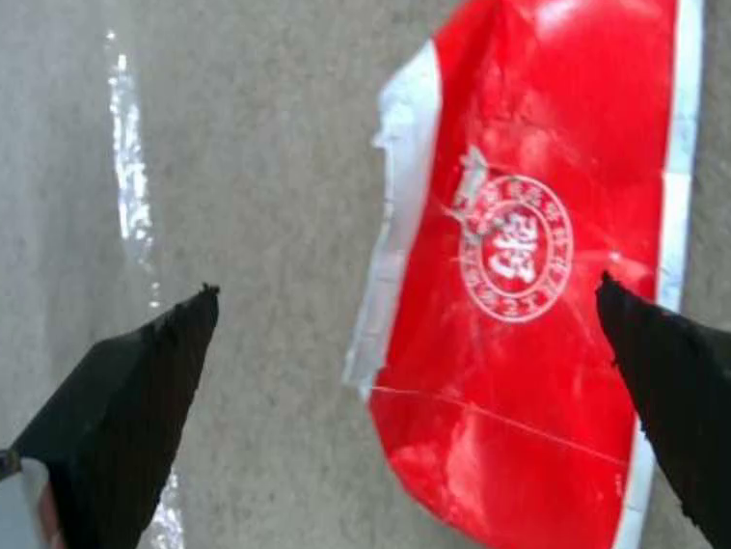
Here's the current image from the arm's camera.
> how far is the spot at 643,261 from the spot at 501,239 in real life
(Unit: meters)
about 0.042m
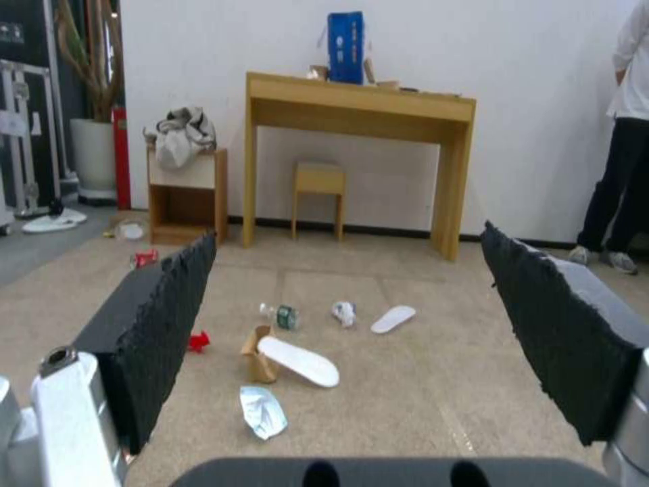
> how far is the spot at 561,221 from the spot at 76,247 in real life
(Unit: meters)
about 3.375m
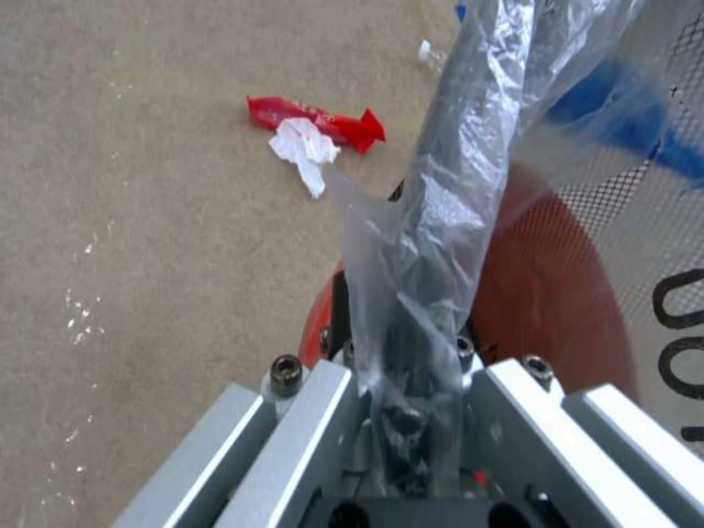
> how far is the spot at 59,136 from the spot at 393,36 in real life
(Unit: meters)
about 0.654m
